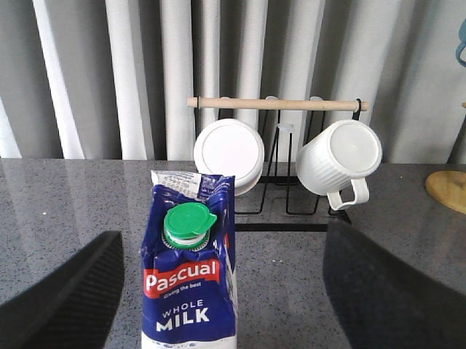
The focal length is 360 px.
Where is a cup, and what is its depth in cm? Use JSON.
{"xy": [337, 160], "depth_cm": 42.4}
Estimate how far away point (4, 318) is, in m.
0.066
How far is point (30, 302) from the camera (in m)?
0.070
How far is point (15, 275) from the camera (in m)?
0.424
